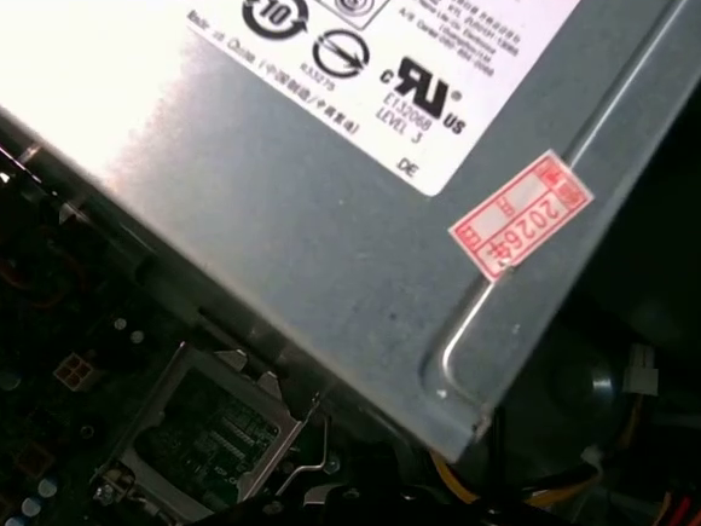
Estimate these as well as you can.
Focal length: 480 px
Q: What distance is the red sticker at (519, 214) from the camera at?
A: It's about 0.048m away.
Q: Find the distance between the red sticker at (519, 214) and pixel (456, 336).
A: ~0.014m
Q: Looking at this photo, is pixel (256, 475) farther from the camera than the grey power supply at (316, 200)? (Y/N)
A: Y
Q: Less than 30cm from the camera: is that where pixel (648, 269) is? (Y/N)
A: Y
